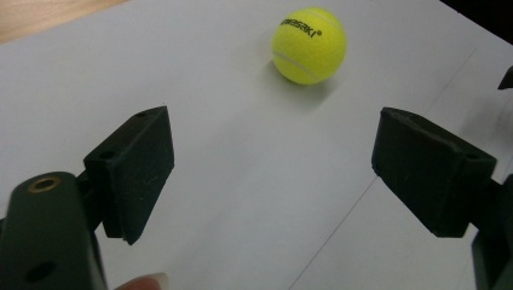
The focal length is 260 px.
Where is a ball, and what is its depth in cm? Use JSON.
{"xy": [310, 44], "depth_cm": 21.3}
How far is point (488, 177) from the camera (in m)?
0.068
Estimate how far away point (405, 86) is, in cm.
29.6
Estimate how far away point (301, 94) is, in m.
0.257
